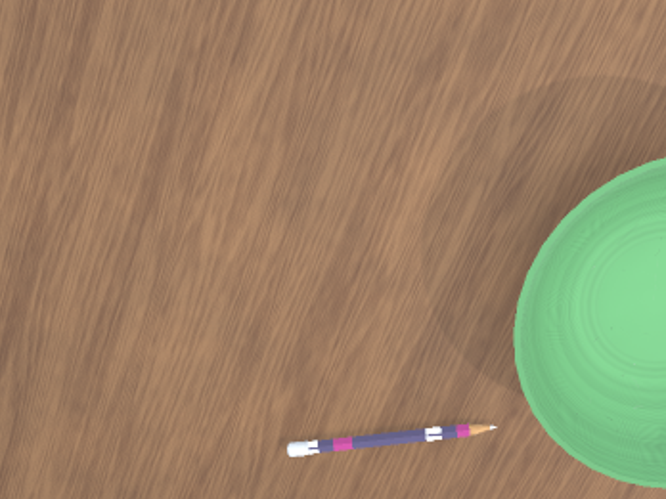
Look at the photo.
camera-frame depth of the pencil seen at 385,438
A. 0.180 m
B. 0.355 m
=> B
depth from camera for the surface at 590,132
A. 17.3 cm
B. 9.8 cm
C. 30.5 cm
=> C
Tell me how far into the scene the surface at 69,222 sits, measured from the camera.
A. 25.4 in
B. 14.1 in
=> B
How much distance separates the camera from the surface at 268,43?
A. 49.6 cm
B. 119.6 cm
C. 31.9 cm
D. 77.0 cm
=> C
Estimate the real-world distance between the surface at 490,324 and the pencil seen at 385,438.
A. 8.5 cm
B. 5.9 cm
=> A
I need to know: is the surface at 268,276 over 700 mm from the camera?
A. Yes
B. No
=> B
